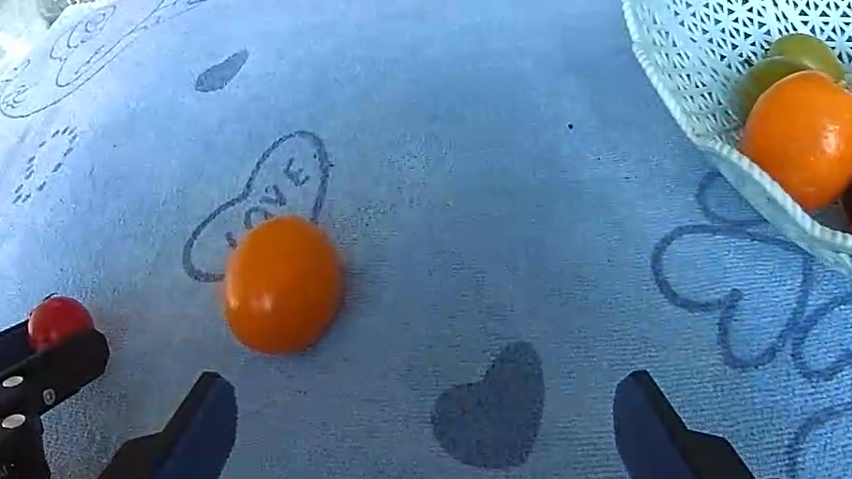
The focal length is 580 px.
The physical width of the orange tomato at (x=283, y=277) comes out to 3.7 centimeters.
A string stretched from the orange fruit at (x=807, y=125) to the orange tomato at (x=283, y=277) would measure 15.5 centimeters.
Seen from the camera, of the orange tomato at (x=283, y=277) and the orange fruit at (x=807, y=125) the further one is the orange tomato.
